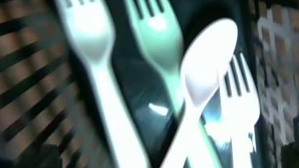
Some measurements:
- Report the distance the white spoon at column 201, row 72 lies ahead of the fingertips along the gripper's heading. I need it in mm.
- Estimated 60mm.
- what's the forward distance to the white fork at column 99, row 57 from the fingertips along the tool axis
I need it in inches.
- Close to 2.7in.
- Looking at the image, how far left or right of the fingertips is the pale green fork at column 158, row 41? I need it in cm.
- 1.5cm to the left, more or less.
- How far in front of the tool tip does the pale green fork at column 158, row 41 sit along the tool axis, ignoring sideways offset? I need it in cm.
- 7.3cm in the pointing direction.
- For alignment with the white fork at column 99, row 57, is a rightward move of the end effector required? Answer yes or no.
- no
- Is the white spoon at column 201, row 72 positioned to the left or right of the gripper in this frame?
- For the white spoon at column 201, row 72, it's right.
